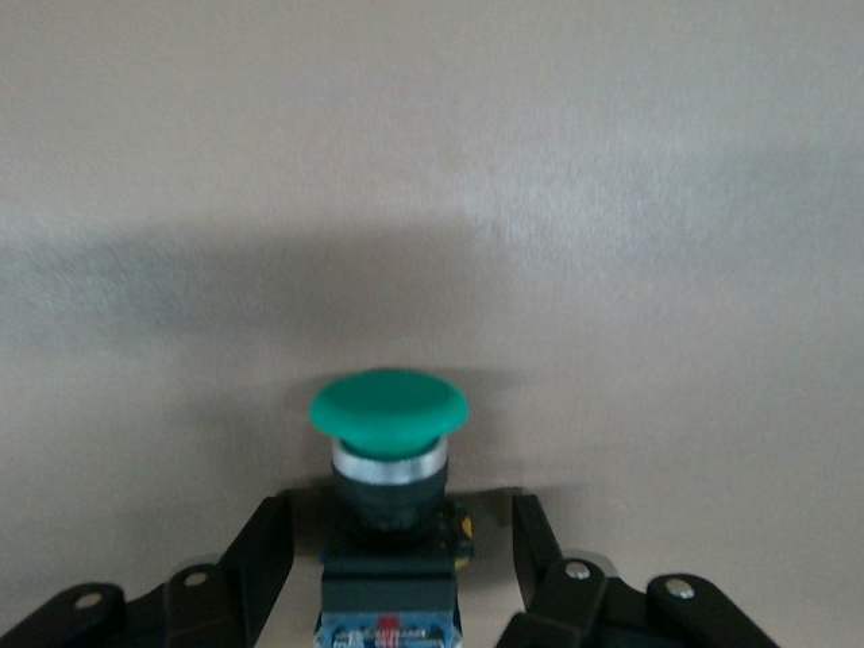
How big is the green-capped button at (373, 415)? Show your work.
True size: about 4.0 cm
Edge pixels: (311, 415), (467, 415)
Size in the image = 467 - 311 = 156 px
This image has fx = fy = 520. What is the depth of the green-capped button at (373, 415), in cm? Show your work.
Depth = focal length * true size / size in the image = 520 * 4.0 / 156 = 13.3 cm
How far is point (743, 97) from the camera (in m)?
0.140
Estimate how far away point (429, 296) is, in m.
0.145
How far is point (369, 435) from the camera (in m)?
0.125
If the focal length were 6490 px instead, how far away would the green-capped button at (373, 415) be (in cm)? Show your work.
Depth = focal length * true size / size in the image = 6490 * 4.0 / 156 = 166.4 cm
